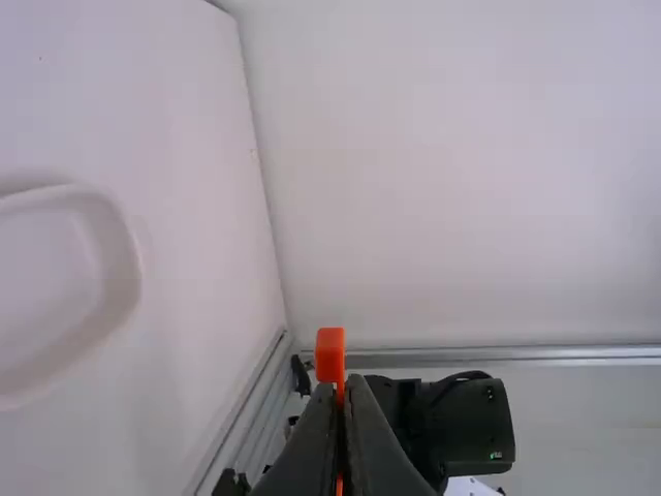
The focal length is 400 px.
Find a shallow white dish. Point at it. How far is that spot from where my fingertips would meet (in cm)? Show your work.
Where the fingertips would meet: pixel (341, 398), depth ≈ 9.5 cm
Shallow white dish: pixel (69, 264), depth ≈ 37.4 cm
Ahead = object depth − fingertip depth = 37.4 − 9.5 = 27.9 cm
Right of the fingertips ≈ -25.3 cm
Down from the fingertips ≈ -2.3 cm
Straight-line distance = √(ahead² + right² + down²) = √(27.9² + (-25.3)² + (-2.3)²) = 37.7 cm
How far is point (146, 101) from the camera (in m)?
0.507
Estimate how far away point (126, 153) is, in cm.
46.6
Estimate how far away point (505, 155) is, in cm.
81.9
